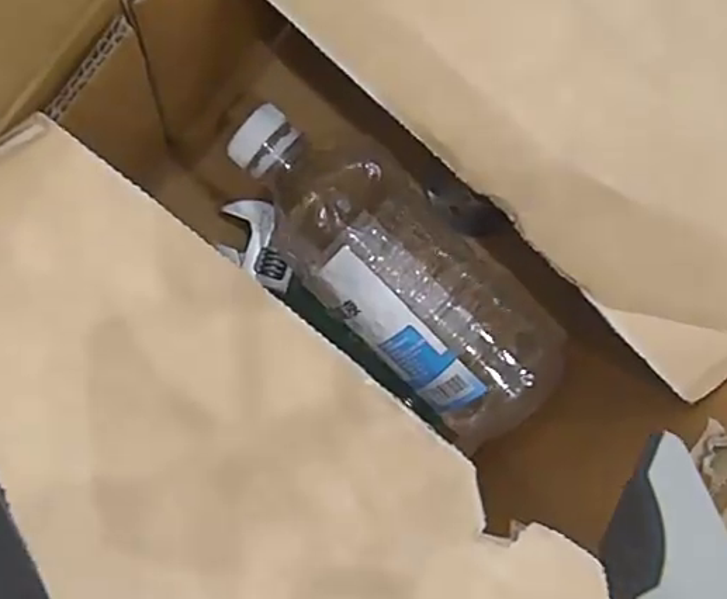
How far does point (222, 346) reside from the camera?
0.180m

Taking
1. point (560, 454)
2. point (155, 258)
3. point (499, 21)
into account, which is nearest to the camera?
point (155, 258)

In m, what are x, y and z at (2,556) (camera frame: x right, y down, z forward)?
(-0.054, 0.038, 0.091)

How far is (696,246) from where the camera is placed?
0.238 metres

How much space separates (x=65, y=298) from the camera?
17.1 cm

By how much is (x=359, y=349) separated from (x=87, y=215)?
200mm

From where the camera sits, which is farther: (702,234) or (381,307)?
(381,307)

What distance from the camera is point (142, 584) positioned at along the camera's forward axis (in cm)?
17.3

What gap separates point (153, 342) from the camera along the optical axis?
0.176 m

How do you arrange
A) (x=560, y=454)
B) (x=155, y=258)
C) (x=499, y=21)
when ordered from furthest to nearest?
(x=560, y=454), (x=499, y=21), (x=155, y=258)

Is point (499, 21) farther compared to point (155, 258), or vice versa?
point (499, 21)

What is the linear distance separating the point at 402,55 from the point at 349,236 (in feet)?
0.332

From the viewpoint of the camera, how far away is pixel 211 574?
177 millimetres

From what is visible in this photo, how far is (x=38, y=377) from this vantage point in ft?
0.555

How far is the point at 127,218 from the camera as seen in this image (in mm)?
175

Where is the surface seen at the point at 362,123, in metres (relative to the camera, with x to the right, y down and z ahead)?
(-0.001, -0.087, 0.353)

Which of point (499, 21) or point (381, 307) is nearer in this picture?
point (499, 21)

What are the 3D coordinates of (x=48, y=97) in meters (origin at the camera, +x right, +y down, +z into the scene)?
(-0.083, -0.054, 0.179)

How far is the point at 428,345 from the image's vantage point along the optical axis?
32.4cm

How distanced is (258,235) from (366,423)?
0.173 metres

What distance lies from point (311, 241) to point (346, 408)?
15.0cm

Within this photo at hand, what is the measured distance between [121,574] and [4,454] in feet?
0.149

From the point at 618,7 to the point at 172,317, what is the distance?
0.549 feet
